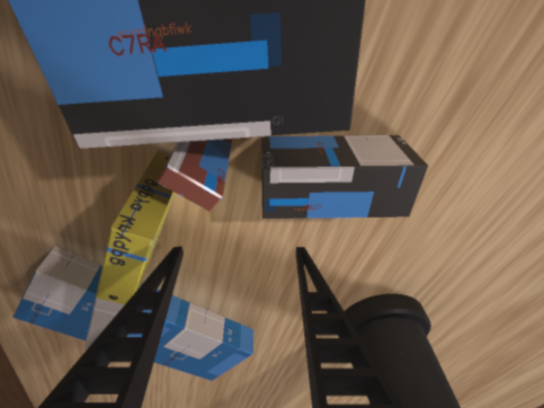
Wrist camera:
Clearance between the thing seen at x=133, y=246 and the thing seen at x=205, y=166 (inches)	0.9 inches
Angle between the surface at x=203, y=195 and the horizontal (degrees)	1 deg
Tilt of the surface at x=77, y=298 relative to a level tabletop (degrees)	0 deg
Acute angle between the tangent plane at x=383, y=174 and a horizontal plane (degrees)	1 deg
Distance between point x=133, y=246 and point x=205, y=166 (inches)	2.0 inches
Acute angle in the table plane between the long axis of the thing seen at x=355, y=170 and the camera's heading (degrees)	86 deg
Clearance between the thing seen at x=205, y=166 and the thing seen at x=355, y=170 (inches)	0.7 inches
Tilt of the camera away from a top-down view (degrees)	37 deg
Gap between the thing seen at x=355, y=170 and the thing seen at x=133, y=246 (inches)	2.0 inches
